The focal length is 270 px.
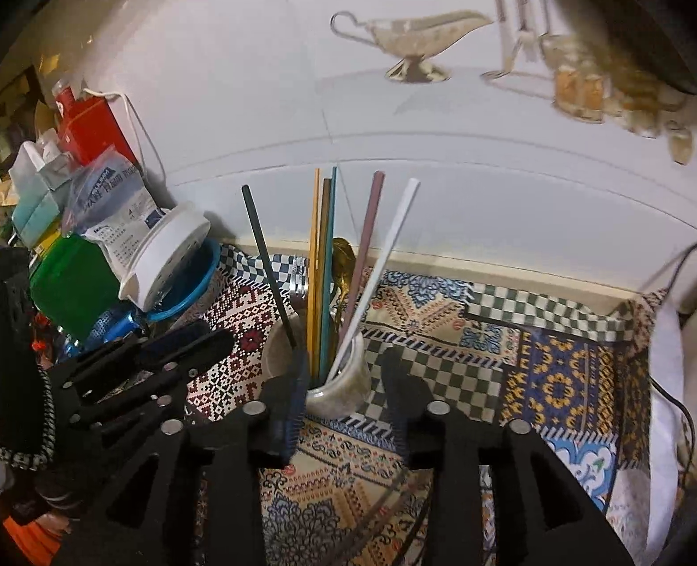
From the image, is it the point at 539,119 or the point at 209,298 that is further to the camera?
the point at 209,298

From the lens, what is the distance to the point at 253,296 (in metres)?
0.406

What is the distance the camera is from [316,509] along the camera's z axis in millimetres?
198

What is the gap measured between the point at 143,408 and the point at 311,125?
0.903 feet

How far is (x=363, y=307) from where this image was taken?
20.4 centimetres

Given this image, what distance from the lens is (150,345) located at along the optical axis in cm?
13.9

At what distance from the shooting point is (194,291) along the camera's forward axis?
36.5 cm

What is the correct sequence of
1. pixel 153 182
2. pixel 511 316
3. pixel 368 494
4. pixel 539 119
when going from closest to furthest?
pixel 539 119
pixel 368 494
pixel 511 316
pixel 153 182

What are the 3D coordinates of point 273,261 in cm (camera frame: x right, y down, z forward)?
(-11.7, -3.5, 41.8)

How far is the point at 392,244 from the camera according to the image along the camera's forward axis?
183mm

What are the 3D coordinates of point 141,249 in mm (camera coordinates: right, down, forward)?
(-268, -45, 281)

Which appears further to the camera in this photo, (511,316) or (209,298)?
(209,298)

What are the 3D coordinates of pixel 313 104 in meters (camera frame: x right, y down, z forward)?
(-0.033, -0.176, 0.227)

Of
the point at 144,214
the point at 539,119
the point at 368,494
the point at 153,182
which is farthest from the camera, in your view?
the point at 153,182

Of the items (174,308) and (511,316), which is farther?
(174,308)

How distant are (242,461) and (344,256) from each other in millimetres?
170

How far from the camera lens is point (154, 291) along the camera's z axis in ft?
1.049

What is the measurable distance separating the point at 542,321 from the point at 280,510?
358 mm

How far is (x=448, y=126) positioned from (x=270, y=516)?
0.410 metres

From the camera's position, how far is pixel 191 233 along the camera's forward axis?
332 millimetres

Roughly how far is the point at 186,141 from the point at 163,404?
376 mm

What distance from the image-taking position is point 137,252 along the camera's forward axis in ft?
0.907

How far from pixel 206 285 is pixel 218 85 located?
0.289 metres
